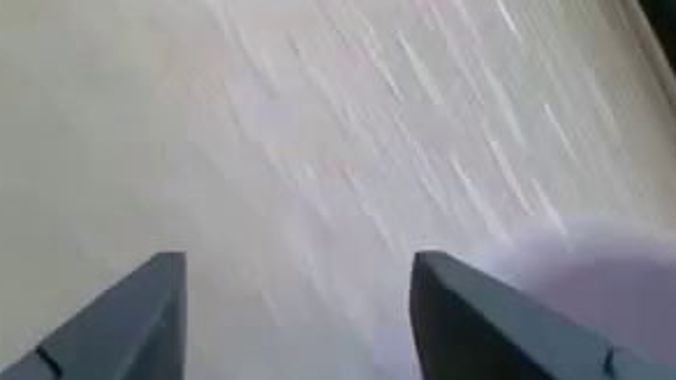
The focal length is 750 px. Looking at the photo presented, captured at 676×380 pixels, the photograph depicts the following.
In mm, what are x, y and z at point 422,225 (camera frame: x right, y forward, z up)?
(32, 304, -14)

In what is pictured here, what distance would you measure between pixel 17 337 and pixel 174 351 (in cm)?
17.0

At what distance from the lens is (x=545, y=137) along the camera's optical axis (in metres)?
0.34

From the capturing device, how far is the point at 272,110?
292 millimetres

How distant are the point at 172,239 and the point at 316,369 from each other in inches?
2.73

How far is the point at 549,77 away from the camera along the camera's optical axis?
0.35 metres

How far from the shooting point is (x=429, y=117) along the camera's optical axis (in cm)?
31.8

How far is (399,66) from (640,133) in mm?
119

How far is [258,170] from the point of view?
283 millimetres

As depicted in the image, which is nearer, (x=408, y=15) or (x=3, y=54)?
(x=3, y=54)

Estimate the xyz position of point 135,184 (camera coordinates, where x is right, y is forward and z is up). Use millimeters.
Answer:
(-73, 264, 2)

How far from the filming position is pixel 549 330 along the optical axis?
0.08 m

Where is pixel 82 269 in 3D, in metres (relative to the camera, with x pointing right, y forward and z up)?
(-0.088, 0.250, -0.028)

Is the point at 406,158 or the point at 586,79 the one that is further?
the point at 586,79

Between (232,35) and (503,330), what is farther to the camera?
(232,35)

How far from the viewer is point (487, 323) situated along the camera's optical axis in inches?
3.33

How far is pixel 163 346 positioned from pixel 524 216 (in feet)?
0.85

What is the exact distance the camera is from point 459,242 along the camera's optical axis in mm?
308

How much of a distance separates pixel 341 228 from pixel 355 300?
0.090ft

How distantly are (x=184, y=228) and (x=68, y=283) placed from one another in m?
0.04

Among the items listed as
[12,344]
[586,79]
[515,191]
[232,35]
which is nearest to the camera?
[12,344]

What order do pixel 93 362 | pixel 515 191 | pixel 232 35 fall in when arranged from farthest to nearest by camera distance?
pixel 515 191
pixel 232 35
pixel 93 362

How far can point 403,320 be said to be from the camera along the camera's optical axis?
0.955 feet
